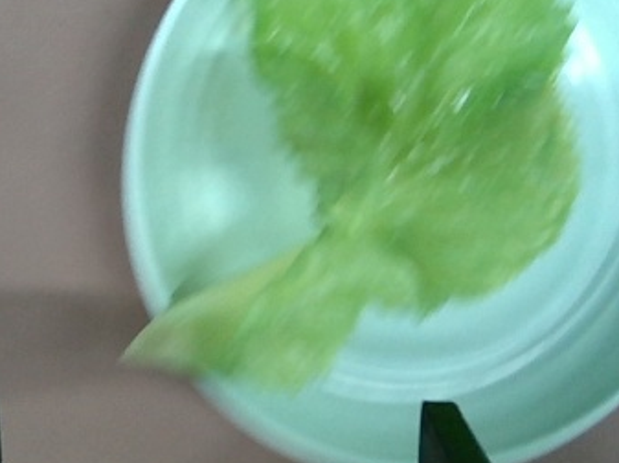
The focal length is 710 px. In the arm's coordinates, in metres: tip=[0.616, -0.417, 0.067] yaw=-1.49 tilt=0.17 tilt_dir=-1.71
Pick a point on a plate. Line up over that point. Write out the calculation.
Plate: at (539, 357)
Where the gripper would land: (194, 370)
Error right in the image ~ 0.122 m
Error up in the image ~ -0.015 m
Image right, in the arm's axes = (cos(yaw), sin(yaw)) = (cos(-1.49), sin(-1.49)) = (0.081, -0.997)
Image up, in the arm's axes = (-sin(yaw), cos(yaw)) = (0.997, 0.081)
Move = error right * image right + error up * image up = 0.122 * (0.081, -0.997) + (-0.015) * (0.997, 0.081) = (-0.005, -0.123) m
New position = tip + move = (0.616, -0.417) + (-0.005, -0.123) = (0.611, -0.540) m
Length of the move = sqrt((-0.005)**2 + (-0.123)**2) = 0.123 m
Already lined up (within 0.02 m)? 0.123 >= 0.02, so no
